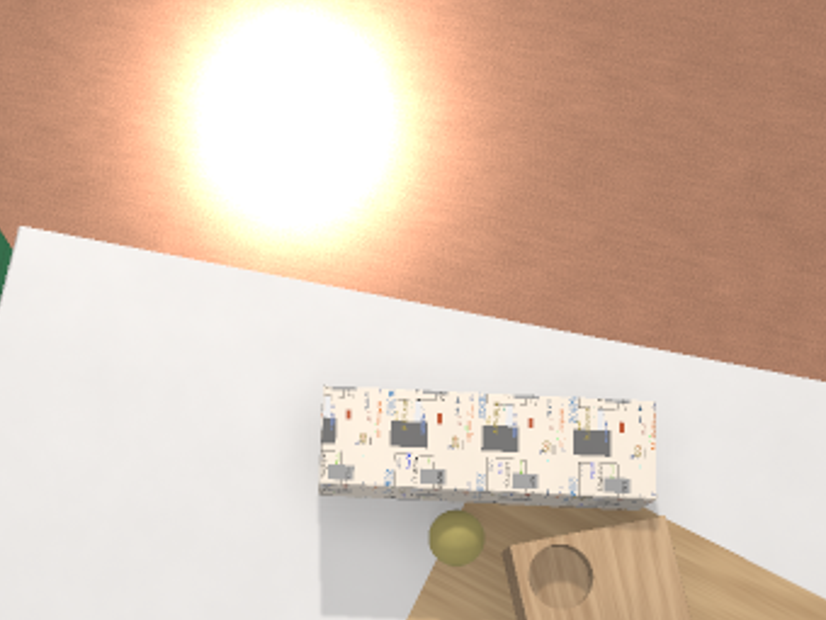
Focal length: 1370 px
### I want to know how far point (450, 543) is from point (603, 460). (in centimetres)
approximately 12 centimeters

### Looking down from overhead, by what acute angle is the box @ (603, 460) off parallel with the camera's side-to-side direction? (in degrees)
approximately 2°

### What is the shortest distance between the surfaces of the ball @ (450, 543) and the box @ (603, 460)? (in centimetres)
approximately 1 centimeter

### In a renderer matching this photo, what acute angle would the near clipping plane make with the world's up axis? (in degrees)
approximately 73°

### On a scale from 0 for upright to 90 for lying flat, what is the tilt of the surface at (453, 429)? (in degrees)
approximately 90°

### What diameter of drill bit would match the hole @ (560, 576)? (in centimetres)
approximately 4 centimeters

